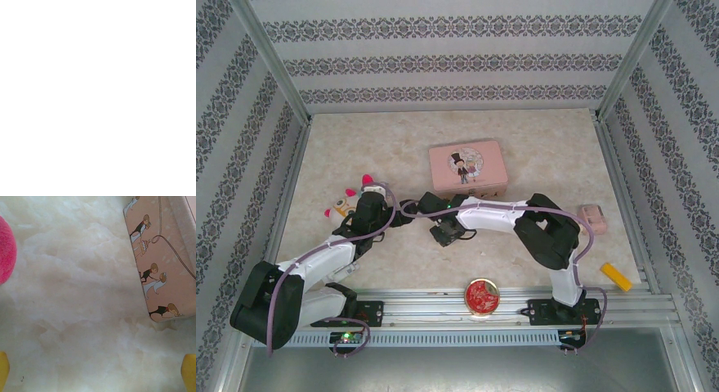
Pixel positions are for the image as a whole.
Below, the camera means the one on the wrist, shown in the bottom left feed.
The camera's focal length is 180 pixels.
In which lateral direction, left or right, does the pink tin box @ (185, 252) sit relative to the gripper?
Right.

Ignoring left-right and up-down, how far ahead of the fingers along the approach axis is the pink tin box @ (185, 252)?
0.097 metres.

